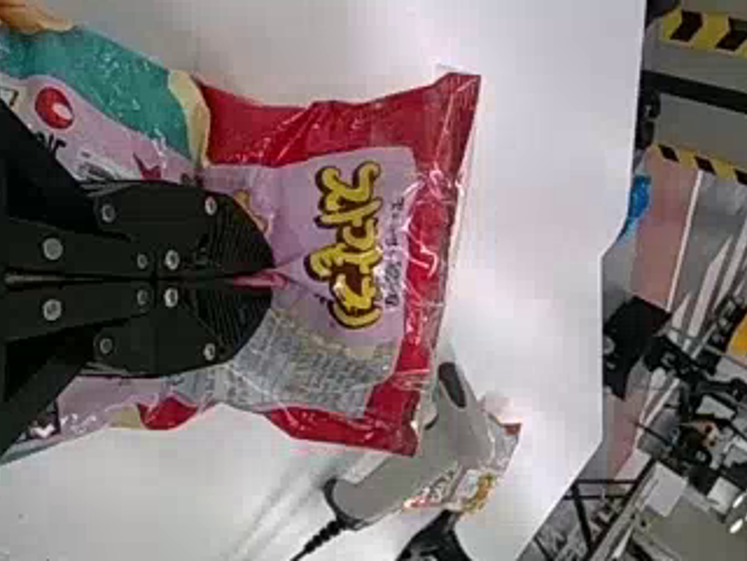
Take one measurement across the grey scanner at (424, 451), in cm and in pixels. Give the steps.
Actual size: about 14.6 cm
Edges: (353, 527), (474, 400)
Size in the image = sqrt((474 - 353)^2 + (527 - 400)^2) = 175 px
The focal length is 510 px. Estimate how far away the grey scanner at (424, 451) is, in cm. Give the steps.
Depth = focal length * actual size / size in the image = 510 * 14.6 / 175 = 42.5 cm
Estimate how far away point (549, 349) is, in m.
0.810
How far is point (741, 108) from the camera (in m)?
1.327
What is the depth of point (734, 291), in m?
8.242
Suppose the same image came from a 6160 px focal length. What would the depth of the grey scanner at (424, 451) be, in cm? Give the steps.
Depth = focal length * actual size / size in the image = 6160 * 14.6 / 175 = 513.9 cm
